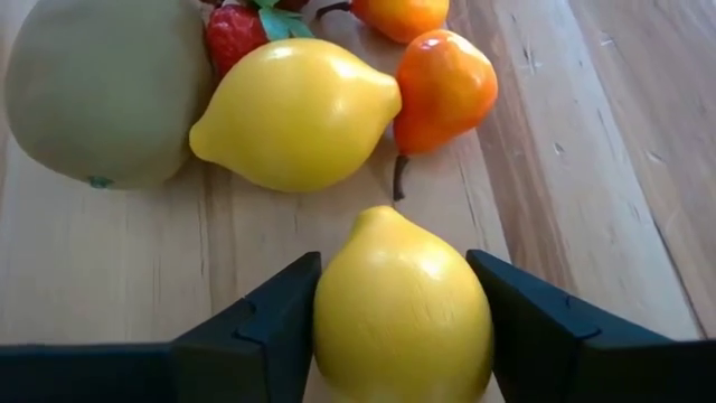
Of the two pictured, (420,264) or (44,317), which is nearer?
(420,264)

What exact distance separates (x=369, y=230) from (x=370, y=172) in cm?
2.7

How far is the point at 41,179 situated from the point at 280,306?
0.334ft

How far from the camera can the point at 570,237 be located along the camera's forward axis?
0.097 metres

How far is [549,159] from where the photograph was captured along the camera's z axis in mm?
102

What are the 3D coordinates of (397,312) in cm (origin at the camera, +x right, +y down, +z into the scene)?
(0.7, 2.2, 7.2)

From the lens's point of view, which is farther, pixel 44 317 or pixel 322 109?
pixel 44 317

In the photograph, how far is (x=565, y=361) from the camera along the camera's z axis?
2.41 inches

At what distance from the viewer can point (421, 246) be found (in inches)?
3.18

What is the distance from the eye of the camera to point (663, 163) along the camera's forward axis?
0.099 metres

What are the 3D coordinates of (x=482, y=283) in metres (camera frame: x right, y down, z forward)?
(0.029, 0.021, 0.090)

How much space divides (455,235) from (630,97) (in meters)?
0.065

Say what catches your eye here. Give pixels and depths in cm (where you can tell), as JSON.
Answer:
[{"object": "strawberry", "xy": [235, 33], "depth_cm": 10.2}, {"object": "large greenish fruit", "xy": [101, 91], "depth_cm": 8.8}, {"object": "yellow lemon", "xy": [297, 112], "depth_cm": 8.5}, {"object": "orange pear", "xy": [445, 91]}]

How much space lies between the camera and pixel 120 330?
0.103 metres

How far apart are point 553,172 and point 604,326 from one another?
51 millimetres

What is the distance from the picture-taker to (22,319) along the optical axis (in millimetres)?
106

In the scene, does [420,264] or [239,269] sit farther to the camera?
[239,269]

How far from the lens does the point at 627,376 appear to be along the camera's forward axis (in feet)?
0.161
